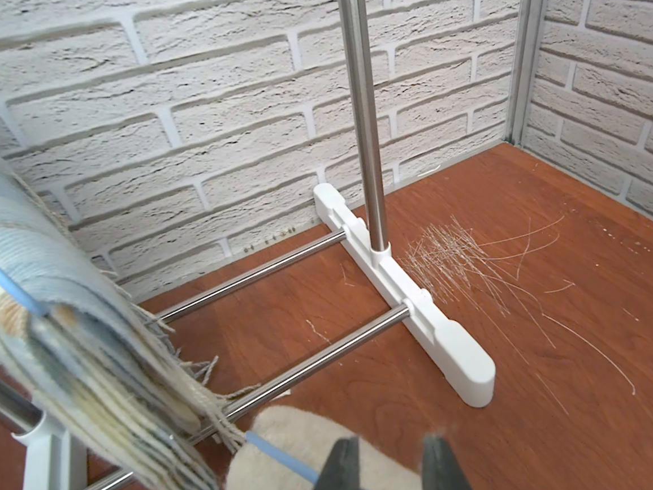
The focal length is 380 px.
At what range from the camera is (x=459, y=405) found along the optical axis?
0.364m

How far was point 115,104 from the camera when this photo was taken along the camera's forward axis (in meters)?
0.466

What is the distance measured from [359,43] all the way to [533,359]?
0.339 metres

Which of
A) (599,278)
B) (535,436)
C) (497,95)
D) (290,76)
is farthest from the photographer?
(497,95)

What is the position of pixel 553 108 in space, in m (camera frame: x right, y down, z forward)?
(0.419, -0.235, 0.634)

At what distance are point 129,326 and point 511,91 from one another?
720 mm

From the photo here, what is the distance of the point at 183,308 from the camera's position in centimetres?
51.2

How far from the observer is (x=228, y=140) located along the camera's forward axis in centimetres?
53.1

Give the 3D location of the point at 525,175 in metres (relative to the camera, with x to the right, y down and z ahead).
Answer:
(0.342, -0.112, 0.601)

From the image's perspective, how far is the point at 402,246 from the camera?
1.757 feet

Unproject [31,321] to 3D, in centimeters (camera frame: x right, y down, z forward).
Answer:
(-11.4, 2.8, 17.7)

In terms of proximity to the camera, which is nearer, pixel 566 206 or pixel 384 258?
pixel 384 258

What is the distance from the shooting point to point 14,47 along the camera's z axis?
41.3 cm

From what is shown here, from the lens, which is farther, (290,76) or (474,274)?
(290,76)

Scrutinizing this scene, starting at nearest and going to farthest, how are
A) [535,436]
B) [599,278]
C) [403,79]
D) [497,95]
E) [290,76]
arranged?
1. [535,436]
2. [599,278]
3. [290,76]
4. [403,79]
5. [497,95]

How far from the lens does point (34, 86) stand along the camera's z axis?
434 mm

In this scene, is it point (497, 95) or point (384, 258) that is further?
point (497, 95)

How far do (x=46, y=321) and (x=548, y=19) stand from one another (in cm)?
73.9

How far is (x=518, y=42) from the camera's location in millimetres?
625

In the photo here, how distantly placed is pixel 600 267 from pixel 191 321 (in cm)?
52.6

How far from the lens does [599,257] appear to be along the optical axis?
0.452m

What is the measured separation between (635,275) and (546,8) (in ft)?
1.434

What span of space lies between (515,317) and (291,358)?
0.858ft
